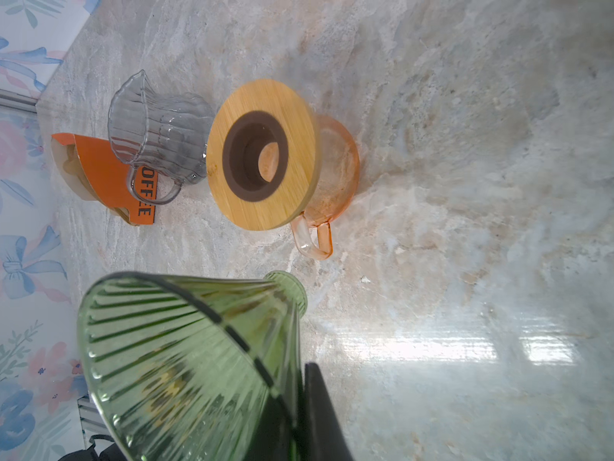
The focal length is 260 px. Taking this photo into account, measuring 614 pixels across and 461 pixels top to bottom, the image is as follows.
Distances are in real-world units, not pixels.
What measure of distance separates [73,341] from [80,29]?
69.0 cm

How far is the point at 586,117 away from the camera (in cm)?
17.8

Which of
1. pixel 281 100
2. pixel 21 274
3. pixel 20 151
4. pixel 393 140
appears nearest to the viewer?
pixel 281 100

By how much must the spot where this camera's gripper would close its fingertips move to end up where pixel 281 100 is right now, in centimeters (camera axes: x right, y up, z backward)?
(-1.3, 13.2, -7.8)

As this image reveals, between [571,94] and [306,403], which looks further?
[571,94]

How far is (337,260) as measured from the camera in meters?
0.270

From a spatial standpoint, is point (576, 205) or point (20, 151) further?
point (20, 151)

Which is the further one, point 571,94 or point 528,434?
point 528,434

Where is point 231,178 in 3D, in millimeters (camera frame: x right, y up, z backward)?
(-58, 38, -196)

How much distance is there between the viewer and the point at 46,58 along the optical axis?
56.1 cm

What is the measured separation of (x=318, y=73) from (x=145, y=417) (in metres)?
0.287

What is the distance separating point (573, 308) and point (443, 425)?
13.6 centimetres

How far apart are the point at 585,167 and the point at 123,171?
1.568ft

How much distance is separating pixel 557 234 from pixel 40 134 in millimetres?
1066

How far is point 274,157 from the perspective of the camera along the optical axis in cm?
20.4

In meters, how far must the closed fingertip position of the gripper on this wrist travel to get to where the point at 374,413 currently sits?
0.219

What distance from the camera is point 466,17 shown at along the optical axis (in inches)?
8.03

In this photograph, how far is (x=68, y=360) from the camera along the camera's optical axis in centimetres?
62.8

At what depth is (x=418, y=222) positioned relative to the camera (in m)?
0.231

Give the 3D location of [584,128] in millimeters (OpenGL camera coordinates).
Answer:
(184, 64, -179)

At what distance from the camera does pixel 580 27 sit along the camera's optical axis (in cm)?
17.6

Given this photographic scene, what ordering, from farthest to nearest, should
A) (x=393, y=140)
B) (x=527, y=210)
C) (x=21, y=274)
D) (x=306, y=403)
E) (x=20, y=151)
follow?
(x=20, y=151)
(x=21, y=274)
(x=393, y=140)
(x=527, y=210)
(x=306, y=403)

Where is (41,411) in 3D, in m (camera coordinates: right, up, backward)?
(-0.615, -0.393, -0.571)

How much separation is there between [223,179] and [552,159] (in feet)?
0.784

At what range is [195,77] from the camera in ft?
1.145

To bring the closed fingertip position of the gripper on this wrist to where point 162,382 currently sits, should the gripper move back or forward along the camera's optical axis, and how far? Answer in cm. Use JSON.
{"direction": "forward", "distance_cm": 1.7}

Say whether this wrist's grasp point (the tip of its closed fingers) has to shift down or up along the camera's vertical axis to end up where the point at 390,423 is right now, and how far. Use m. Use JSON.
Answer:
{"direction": "down", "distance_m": 0.126}
